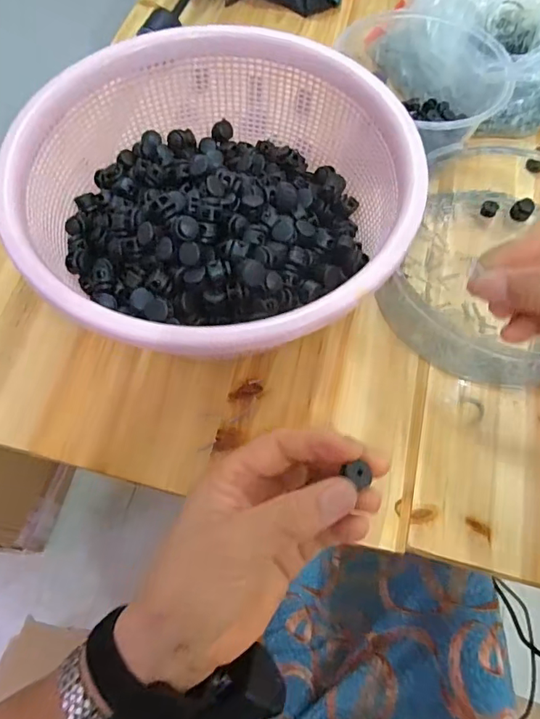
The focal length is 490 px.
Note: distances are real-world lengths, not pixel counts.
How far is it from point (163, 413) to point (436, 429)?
0.654ft

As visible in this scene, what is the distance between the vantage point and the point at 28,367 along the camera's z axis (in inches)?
14.80

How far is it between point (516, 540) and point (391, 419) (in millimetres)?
110

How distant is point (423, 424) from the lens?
359 millimetres

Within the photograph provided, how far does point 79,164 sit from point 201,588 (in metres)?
0.404

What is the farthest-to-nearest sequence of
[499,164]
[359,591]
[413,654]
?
[359,591] → [413,654] → [499,164]

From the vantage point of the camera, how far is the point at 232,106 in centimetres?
49.6

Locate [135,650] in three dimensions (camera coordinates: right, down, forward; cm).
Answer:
(-6.2, 13.3, 22.4)

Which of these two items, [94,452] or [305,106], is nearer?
[94,452]

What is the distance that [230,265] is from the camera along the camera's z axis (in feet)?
1.065

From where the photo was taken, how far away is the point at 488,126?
0.471 metres

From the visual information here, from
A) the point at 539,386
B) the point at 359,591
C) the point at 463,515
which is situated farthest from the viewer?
the point at 359,591

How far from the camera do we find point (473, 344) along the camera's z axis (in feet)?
1.242

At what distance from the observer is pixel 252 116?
1.616ft

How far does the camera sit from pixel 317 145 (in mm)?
478

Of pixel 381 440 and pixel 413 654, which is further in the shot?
pixel 413 654

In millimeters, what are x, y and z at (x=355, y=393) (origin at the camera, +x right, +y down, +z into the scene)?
(63, 25, 370)

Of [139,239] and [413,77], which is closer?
[139,239]

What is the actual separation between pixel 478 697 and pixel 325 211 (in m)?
0.488

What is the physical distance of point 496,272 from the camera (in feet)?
0.788

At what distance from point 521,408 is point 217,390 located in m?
0.224

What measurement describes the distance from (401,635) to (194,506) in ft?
1.432

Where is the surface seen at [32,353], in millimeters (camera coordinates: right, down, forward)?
(-185, -5, 382)
